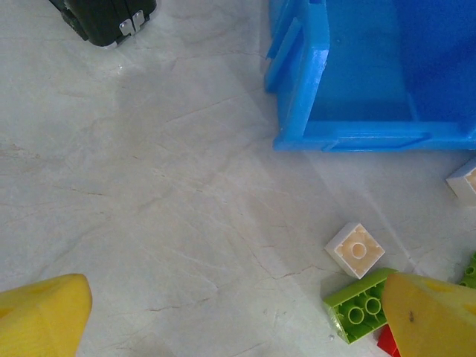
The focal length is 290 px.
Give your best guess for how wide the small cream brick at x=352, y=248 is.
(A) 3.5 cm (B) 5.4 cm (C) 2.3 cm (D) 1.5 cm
A
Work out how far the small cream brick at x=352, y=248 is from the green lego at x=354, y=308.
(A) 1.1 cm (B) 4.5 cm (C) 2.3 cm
B
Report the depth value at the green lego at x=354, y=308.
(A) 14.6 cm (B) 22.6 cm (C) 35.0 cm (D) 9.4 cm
B
